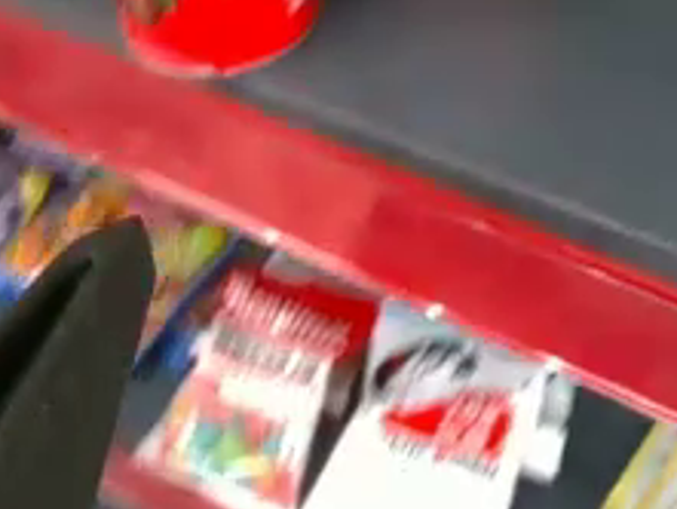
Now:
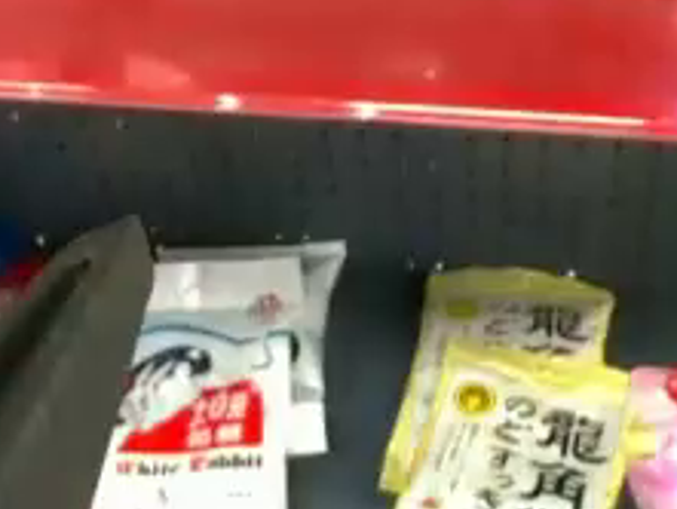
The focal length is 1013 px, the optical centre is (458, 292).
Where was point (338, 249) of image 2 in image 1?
hidden
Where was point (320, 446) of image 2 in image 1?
[551, 469]
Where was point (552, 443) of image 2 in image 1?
out of view
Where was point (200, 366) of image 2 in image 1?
[464, 367]
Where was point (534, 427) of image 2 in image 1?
out of view
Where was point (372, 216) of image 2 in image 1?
hidden
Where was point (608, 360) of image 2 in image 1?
out of view
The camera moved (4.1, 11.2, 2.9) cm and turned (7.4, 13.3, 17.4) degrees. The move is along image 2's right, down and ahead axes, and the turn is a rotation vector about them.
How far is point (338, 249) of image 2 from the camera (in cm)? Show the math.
In image 1: hidden, so can't triangulate
Depth ≈ 74.3 cm
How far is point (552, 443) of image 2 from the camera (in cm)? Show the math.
In image 1: out of view, so can't triangulate
Depth ≈ 63.5 cm
